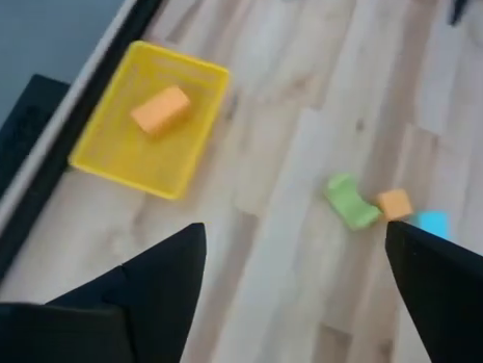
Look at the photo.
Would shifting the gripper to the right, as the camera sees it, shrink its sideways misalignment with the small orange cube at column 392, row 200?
Yes.
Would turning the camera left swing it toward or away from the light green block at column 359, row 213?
Away from.
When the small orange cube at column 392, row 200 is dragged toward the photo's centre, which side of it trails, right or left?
Right.
